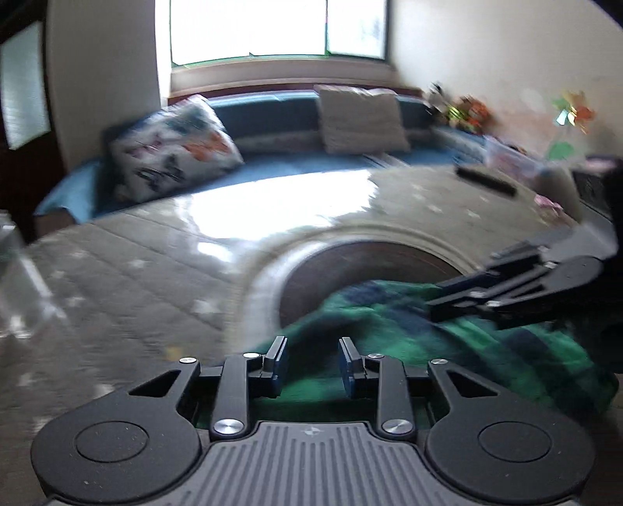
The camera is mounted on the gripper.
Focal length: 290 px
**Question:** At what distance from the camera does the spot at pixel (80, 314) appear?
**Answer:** 25.1cm

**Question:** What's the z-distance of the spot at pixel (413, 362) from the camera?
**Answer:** 19.8cm

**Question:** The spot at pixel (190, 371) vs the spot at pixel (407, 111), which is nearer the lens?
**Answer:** the spot at pixel (190, 371)

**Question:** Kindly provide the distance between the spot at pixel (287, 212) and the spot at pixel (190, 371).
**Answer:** 35.7cm

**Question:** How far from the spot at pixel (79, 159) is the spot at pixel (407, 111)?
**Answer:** 228.1cm

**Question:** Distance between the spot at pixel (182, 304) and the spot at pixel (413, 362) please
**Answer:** 22.5cm

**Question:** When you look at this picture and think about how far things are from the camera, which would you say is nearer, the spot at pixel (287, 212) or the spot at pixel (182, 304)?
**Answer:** the spot at pixel (182, 304)

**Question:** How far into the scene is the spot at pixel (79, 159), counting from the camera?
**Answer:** 130.2cm

